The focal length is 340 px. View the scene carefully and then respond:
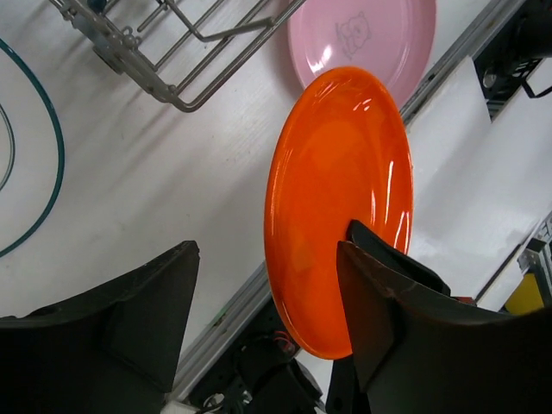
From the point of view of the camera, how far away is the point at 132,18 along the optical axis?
270mm

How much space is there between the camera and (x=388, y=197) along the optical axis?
221 mm

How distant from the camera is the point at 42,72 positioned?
10.03 inches

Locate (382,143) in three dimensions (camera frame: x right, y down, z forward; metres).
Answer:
(0.063, -0.042, 0.205)

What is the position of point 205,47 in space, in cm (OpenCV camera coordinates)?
(-6.6, -15.0, 30.5)

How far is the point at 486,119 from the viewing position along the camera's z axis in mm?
531

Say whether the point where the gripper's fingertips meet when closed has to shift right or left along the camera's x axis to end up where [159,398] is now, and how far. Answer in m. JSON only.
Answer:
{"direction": "left", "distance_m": 0.031}

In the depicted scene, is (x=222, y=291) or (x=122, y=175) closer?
(x=122, y=175)

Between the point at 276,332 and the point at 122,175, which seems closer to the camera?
the point at 122,175

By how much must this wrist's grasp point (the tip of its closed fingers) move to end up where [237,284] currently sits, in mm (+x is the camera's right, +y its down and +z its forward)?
(-44, 72, 262)

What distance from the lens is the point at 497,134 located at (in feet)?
1.829

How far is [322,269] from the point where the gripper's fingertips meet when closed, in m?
0.038

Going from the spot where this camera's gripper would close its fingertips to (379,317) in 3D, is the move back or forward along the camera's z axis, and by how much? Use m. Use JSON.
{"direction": "back", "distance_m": 0.062}

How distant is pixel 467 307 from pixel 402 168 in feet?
0.510

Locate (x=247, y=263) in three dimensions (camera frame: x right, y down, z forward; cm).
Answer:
(-3.7, 6.2, 40.8)

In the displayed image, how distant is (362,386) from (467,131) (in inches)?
20.54

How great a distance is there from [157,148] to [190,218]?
79 mm

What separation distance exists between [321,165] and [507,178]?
23.76 inches

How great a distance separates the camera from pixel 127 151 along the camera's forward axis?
0.302 meters

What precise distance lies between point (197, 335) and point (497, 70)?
57.1cm

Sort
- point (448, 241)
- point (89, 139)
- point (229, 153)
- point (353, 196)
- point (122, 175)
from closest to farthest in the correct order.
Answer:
point (353, 196)
point (89, 139)
point (122, 175)
point (229, 153)
point (448, 241)

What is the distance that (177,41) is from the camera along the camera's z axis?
292 millimetres

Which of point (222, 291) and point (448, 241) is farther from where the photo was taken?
point (448, 241)

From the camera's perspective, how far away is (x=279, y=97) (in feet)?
1.165

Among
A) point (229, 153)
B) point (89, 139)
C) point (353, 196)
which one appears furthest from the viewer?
point (229, 153)

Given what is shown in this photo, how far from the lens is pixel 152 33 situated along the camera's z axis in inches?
11.06

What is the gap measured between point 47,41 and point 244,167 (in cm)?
19.5
